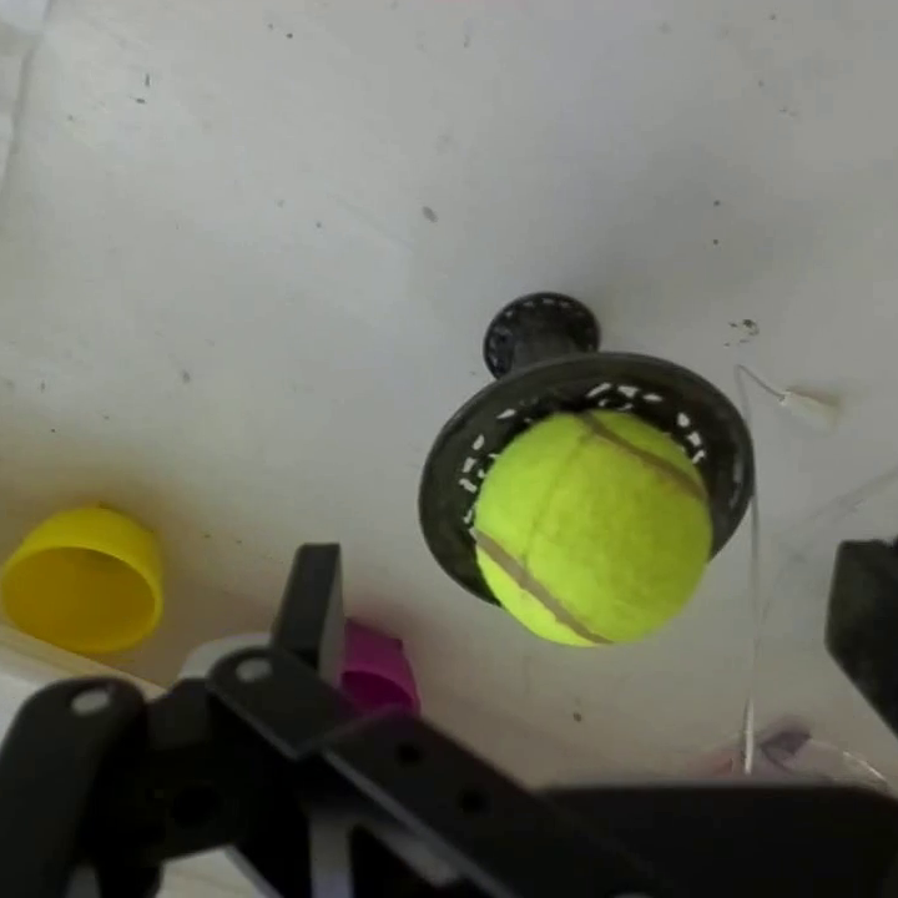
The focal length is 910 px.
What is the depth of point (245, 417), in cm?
33.8
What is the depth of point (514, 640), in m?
0.42
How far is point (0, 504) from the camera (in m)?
0.36
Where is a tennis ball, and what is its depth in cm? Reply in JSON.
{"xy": [594, 525], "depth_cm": 21.8}
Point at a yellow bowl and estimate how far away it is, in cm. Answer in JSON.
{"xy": [84, 571], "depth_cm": 36.6}
